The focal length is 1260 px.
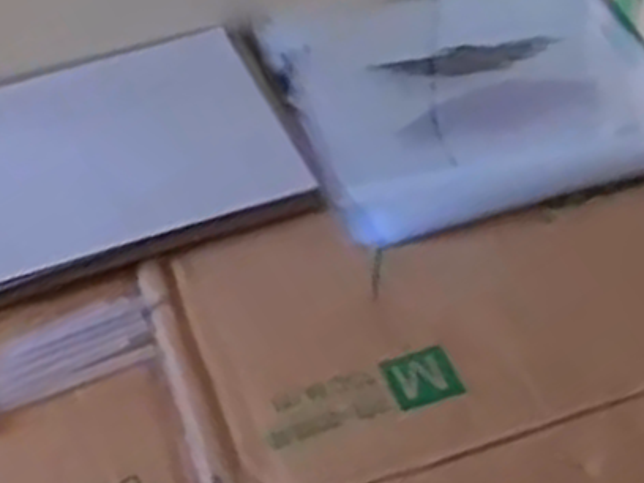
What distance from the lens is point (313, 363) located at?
625 mm

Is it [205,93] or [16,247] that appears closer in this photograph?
[16,247]

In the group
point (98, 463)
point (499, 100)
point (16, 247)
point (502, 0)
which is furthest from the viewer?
point (502, 0)

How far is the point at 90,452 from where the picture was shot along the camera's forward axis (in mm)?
595

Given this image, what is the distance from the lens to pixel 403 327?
2.097 ft

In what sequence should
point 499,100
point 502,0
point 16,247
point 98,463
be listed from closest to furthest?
1. point 98,463
2. point 16,247
3. point 499,100
4. point 502,0

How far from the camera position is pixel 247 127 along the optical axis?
0.738 metres

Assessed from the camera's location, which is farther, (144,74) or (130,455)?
(144,74)

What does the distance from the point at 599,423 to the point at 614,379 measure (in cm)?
2.8

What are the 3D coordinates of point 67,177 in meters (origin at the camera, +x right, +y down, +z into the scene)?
(-0.144, -0.036, 0.720)

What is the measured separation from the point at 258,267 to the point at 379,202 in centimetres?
7.9

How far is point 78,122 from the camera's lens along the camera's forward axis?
0.750 metres

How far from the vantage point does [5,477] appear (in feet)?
1.921

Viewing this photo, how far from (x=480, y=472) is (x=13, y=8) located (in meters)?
0.397

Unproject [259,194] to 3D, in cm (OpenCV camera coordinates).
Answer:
(-3.4, -2.6, 70.1)

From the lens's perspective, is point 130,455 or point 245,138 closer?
point 130,455

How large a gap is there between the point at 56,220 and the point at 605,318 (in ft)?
0.983

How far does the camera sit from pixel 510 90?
2.488ft

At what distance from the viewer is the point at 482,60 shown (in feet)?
2.604

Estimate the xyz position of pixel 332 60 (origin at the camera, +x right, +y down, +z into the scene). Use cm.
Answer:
(0.7, -11.3, 78.8)

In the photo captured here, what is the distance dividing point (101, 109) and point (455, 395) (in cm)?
29.3

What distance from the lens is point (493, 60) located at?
31.06 inches

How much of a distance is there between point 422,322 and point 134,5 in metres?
0.293
